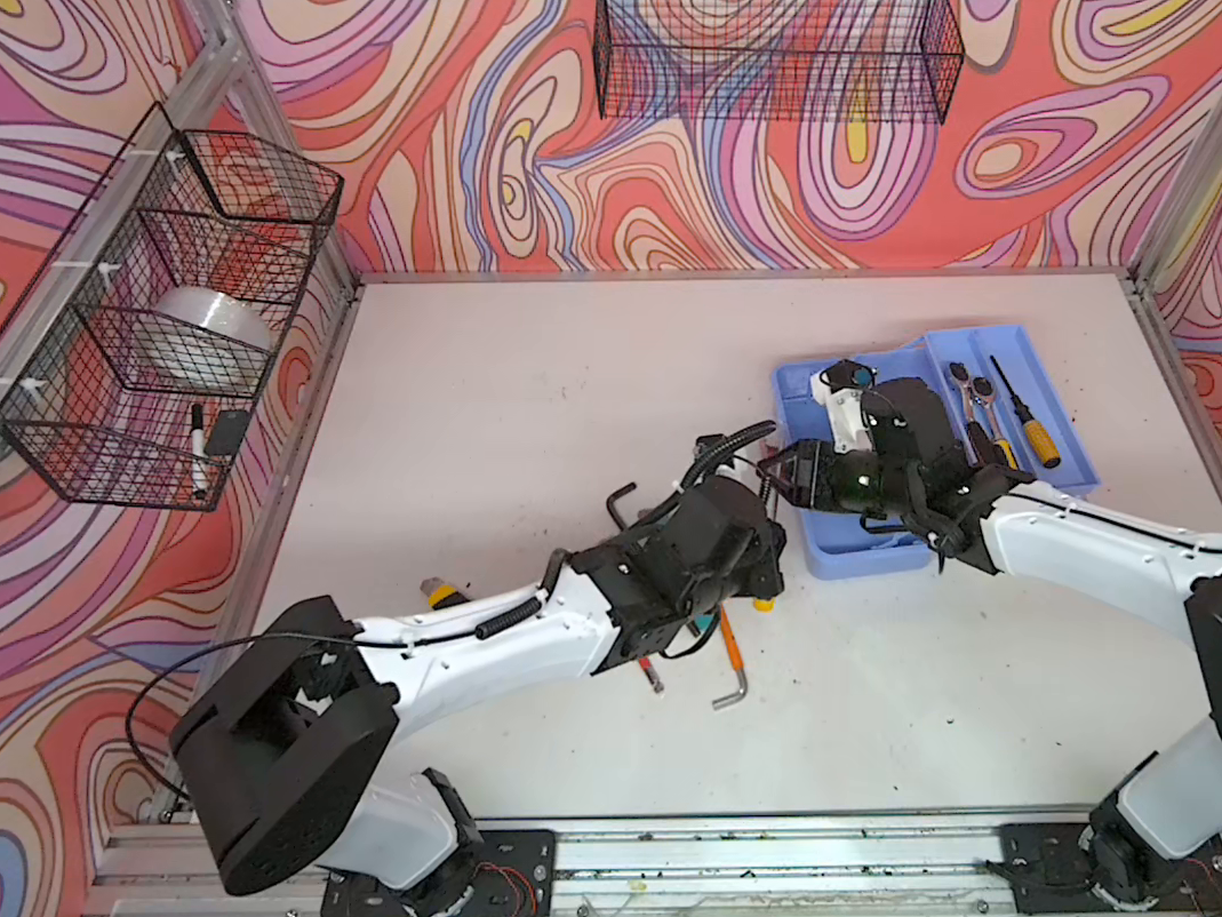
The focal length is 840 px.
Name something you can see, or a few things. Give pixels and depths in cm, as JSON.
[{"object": "silver tape roll", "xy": [212, 307], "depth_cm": 75.4}]
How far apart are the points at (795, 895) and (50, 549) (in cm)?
71.0
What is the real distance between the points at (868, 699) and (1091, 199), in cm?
77.4
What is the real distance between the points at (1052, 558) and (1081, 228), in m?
0.780
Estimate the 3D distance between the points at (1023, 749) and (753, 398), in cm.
49.9
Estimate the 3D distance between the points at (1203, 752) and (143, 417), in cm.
88.7
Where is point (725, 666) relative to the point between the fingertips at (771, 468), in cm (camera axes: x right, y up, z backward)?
-4.8, -20.5, 1.1
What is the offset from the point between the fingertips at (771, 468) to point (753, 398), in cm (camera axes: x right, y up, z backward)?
-0.7, 6.3, -21.4
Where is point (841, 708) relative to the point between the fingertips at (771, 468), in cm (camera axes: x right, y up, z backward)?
7.0, -23.9, 3.4
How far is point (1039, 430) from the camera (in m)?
0.920
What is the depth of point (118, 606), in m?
0.794
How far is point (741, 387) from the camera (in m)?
1.106
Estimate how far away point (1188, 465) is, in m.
1.043
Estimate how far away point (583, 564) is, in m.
0.612
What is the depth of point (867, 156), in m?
1.136
